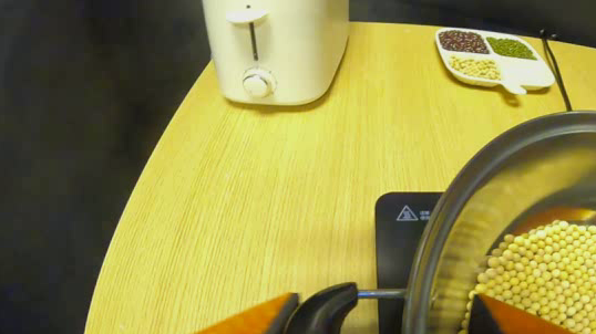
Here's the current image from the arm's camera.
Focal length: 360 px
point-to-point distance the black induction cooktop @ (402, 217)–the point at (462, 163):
130 millimetres.
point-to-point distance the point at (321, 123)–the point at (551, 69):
363 millimetres.
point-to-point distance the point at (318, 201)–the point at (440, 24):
455 millimetres.
